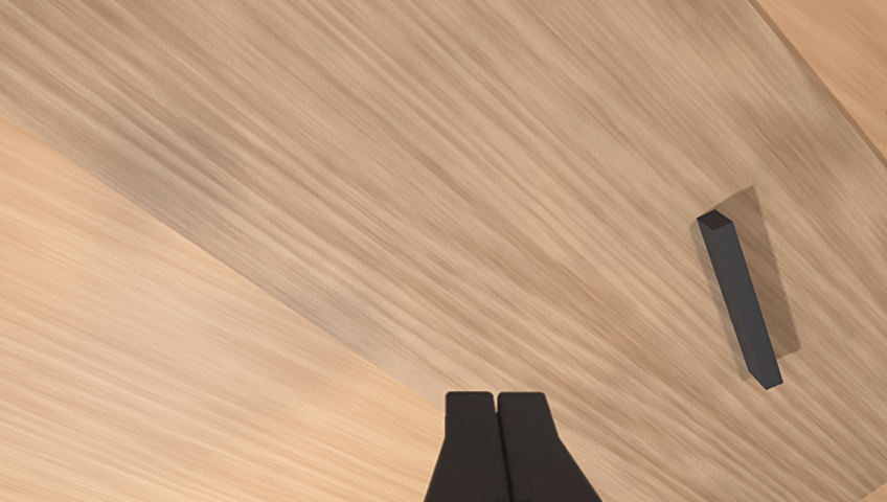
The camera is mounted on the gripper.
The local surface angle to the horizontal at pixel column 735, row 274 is 0°.
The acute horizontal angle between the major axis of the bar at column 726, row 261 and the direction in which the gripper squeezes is 63°.
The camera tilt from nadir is 24°.
